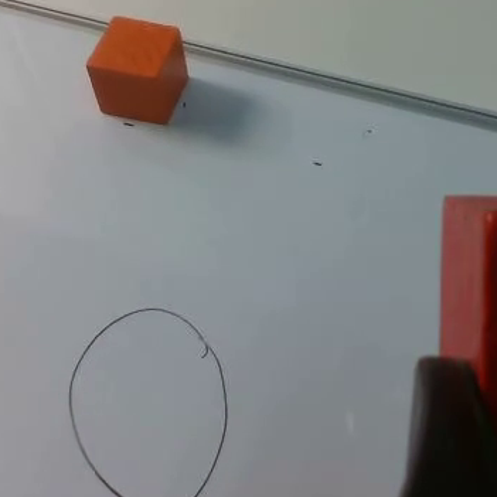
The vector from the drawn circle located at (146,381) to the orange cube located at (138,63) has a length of 21.0 cm.
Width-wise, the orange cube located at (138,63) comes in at 7.4 cm.
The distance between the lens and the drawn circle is 50.8 cm.
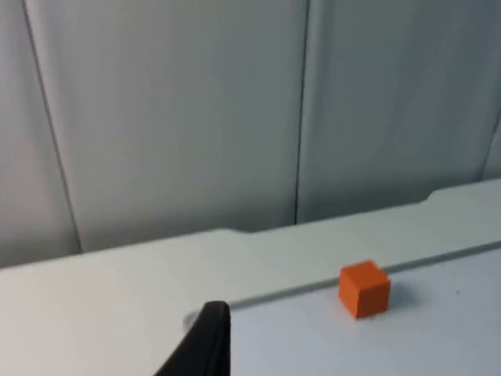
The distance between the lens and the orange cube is 43.7 cm.
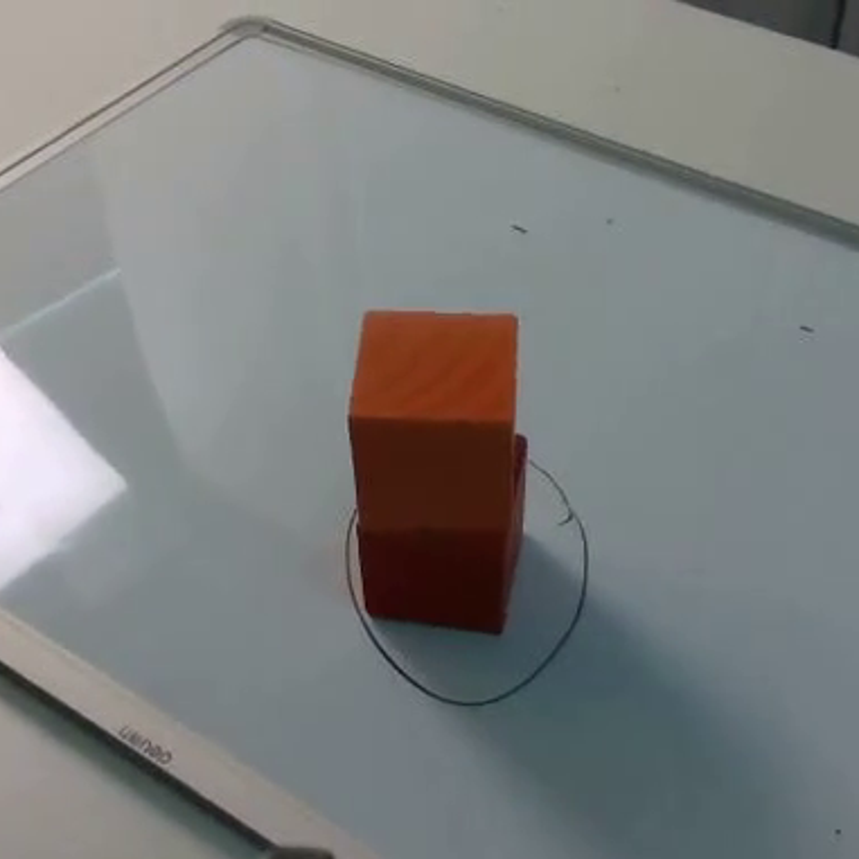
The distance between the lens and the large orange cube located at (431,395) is 41.4 cm.
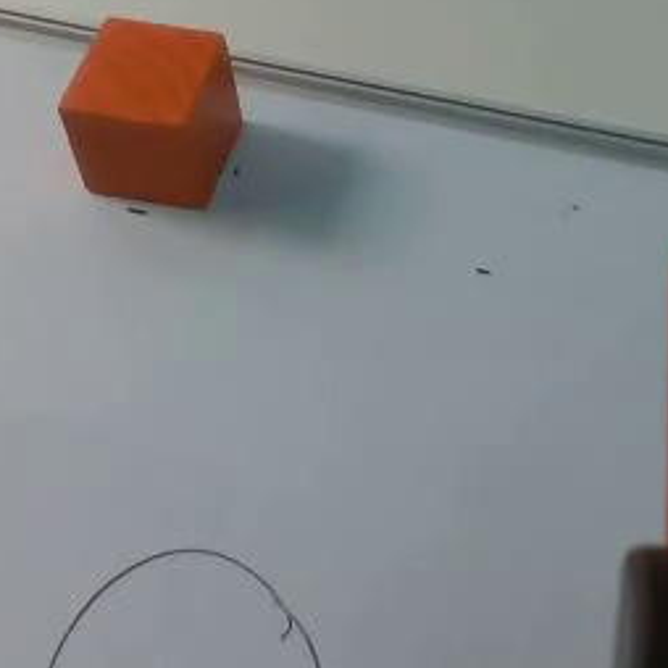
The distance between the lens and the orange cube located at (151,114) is 58.6 cm.
